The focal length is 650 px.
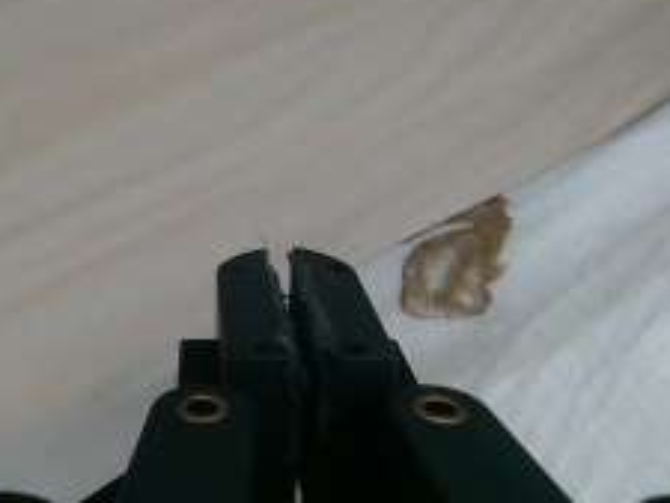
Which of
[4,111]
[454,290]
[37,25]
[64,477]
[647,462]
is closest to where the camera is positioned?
[64,477]

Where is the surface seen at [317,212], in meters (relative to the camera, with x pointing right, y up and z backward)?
(-0.006, 0.012, -0.202)

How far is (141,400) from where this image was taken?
15.7 centimetres

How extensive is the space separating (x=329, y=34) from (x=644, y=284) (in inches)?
5.63

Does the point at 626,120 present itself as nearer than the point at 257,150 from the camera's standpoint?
No

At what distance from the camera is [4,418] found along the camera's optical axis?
14.9 centimetres

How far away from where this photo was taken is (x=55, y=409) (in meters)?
0.153

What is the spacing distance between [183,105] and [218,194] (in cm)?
4.4

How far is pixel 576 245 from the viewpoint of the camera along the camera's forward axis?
0.206 m

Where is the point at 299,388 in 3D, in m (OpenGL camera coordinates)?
(-0.005, -0.018, -0.083)

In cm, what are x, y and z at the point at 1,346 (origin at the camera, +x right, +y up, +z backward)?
(-8.9, -2.6, -16.0)

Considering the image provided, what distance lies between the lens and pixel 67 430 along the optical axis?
150mm

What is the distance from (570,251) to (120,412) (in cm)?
13.7

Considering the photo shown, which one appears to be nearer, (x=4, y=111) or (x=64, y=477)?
(x=64, y=477)

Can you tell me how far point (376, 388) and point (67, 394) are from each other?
0.354ft

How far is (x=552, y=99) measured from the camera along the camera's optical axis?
0.812 ft

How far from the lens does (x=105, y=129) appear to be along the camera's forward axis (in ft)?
0.700

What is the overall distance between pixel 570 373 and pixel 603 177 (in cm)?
7.6

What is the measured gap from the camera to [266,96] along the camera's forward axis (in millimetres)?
232

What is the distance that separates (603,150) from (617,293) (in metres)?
0.059

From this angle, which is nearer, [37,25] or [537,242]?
[537,242]

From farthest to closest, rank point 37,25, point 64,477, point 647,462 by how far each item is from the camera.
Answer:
point 37,25 → point 647,462 → point 64,477

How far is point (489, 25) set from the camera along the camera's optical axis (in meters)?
0.273
